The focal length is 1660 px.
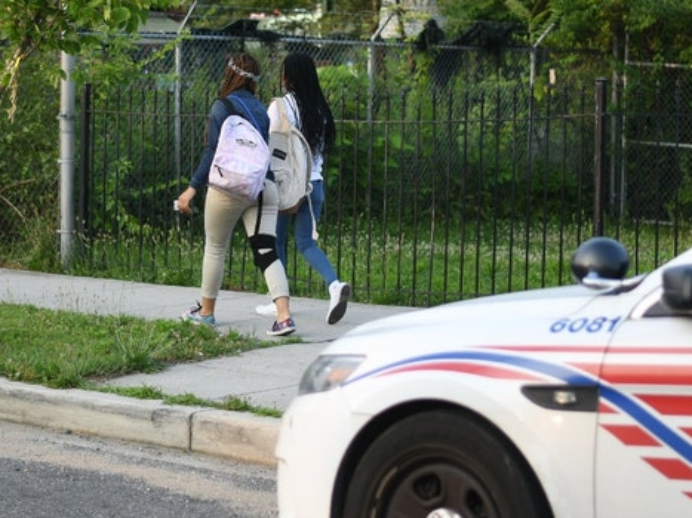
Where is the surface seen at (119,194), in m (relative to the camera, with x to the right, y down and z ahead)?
(-1.93, -0.55, 14.18)

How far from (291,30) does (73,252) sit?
39.3 ft

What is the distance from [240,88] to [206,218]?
0.85 meters

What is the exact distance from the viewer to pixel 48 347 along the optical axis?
381 inches

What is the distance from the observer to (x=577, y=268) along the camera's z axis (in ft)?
15.8

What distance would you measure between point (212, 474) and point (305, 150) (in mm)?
3551

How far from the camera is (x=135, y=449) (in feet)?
26.8

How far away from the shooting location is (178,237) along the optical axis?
14.1m

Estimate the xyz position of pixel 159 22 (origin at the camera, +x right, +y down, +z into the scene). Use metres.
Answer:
(-3.04, -3.85, 27.11)

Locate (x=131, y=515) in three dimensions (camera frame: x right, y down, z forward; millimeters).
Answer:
(-860, 1029, 6688)

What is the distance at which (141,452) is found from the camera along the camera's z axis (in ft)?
26.5

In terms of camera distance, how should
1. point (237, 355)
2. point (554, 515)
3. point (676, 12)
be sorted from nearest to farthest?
1. point (554, 515)
2. point (237, 355)
3. point (676, 12)

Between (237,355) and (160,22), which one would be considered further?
(160,22)

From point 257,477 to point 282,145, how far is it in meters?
3.50

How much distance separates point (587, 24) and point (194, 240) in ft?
30.5

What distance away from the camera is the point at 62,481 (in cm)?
731

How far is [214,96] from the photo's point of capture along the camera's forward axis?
16932 millimetres

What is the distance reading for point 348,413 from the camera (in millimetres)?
4950

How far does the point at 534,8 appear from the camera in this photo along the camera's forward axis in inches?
964

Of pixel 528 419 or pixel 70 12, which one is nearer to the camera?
pixel 528 419

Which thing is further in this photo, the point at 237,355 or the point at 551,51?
the point at 551,51

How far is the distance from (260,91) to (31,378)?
8.15 m

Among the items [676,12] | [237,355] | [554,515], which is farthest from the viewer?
[676,12]
